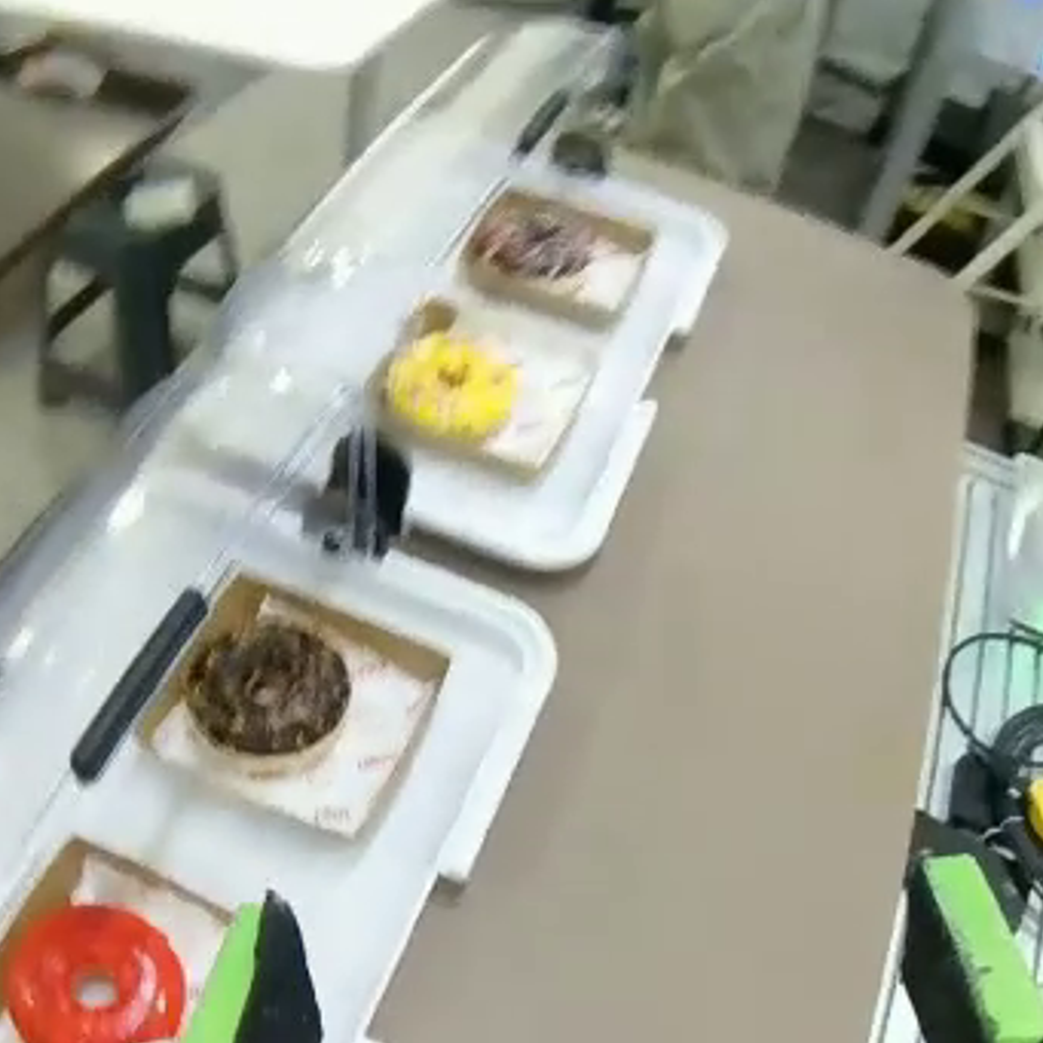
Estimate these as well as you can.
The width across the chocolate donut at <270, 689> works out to 94mm.
